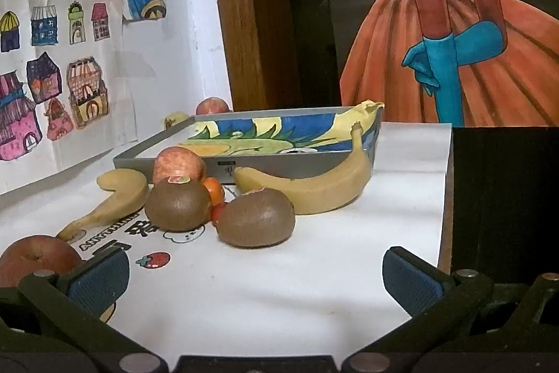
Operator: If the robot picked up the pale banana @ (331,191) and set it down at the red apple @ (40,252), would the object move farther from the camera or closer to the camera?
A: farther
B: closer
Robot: B
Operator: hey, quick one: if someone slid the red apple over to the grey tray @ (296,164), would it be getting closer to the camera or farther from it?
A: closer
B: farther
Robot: B
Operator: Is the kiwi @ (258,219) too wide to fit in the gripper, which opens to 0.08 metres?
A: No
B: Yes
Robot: A
